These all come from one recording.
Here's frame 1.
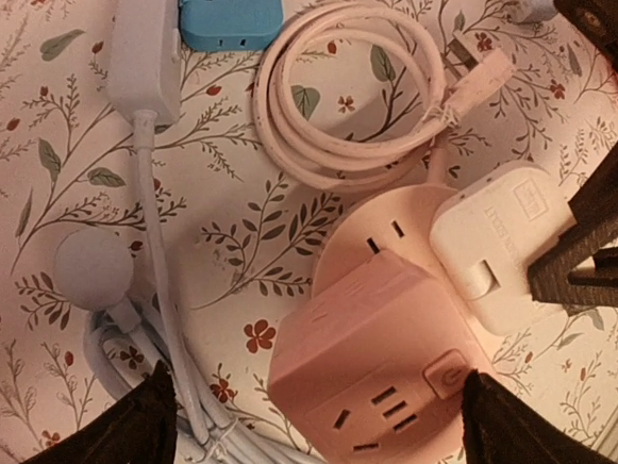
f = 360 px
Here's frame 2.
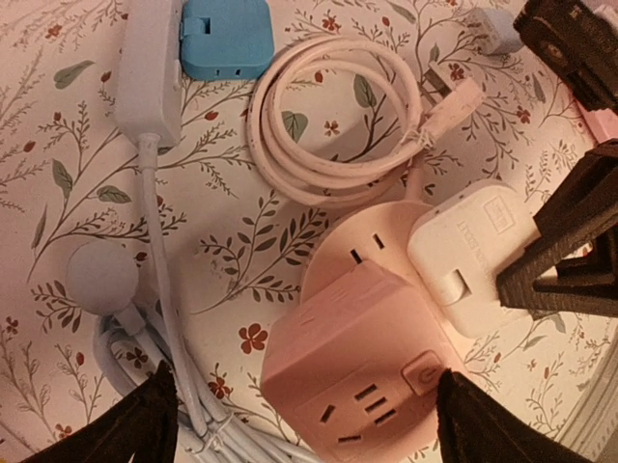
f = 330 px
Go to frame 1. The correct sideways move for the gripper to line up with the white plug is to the left.
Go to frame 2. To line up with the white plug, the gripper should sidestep left.
